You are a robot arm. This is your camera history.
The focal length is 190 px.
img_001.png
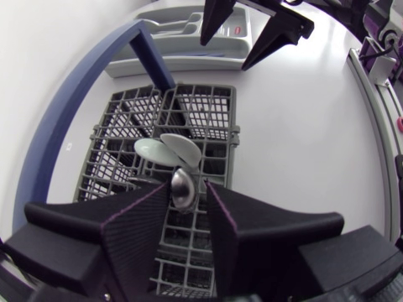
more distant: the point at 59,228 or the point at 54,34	point at 54,34
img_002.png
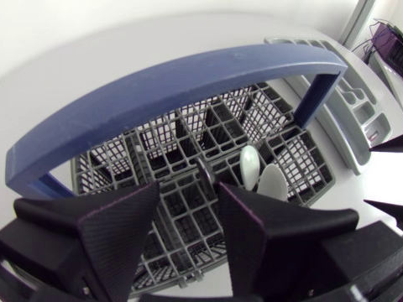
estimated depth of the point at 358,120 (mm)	351
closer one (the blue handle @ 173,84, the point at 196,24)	blue handle @ 173,84
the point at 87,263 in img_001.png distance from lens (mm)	29
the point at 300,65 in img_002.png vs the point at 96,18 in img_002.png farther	point at 96,18 in img_002.png
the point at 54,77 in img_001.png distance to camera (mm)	639
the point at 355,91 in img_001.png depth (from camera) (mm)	407
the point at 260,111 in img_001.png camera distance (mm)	425
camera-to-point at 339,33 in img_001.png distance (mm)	506
